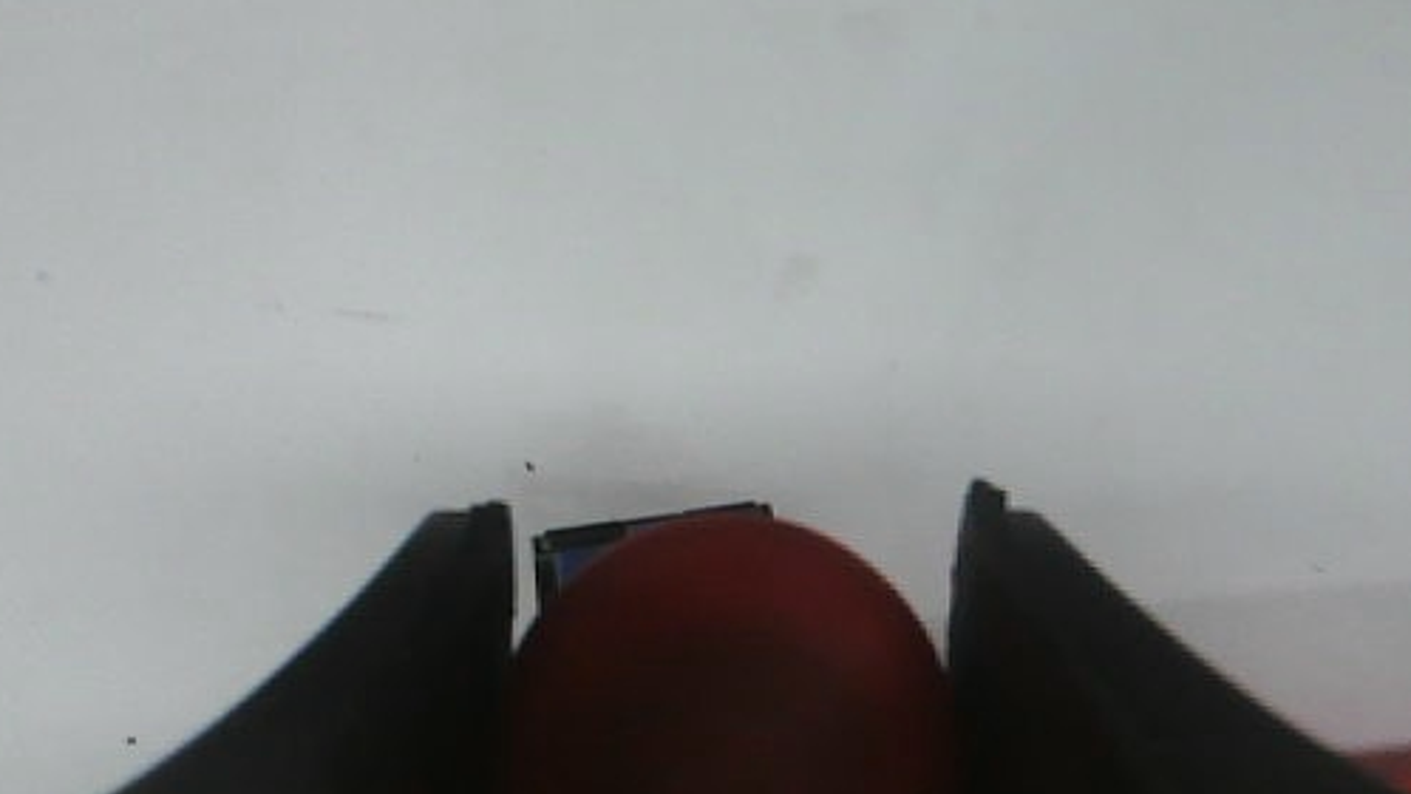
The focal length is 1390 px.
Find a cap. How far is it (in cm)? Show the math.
Pixel: (729, 789)
Opposite edges: (505, 762), (950, 762)
Size in pixels = 950 - 505 = 445 px
True size ~ 3.5 cm
Depth = focal length * true size / size in pixels = 1390 * 3.5 / 445 = 10.9 cm
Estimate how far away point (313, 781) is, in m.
0.076
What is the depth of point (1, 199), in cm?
24.8
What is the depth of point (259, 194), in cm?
25.4
